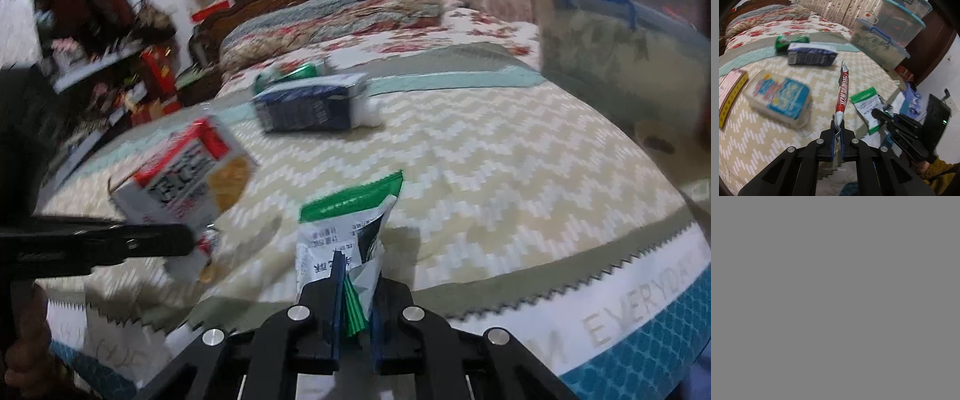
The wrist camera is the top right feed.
Query: What's the z-distance of the tissue pack located at [779, 98] from the camera (centimeters)? Digits only.
Result: 10
Query: camera distance: pixel [853, 26] less than pixel [857, 49]? Write 1 for yes and 0 for no.
Result: 0
Query: How far into the scene is pixel [916, 100], counting from the camera (centimeters)? Digits only.
Result: 73
